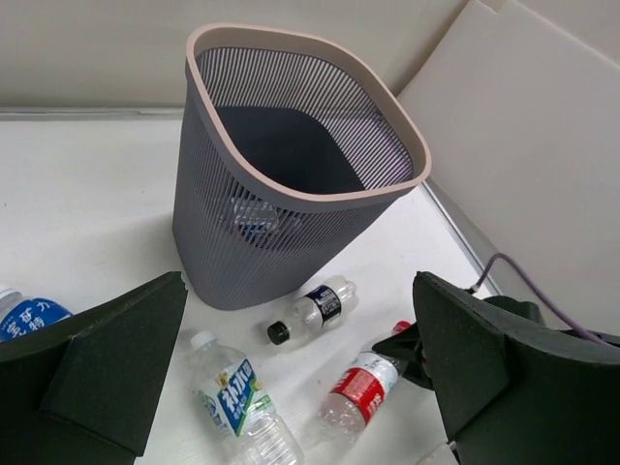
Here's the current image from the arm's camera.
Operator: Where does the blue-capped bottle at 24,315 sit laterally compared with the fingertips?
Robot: left by 296 mm
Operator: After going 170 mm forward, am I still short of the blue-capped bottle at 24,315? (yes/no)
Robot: no
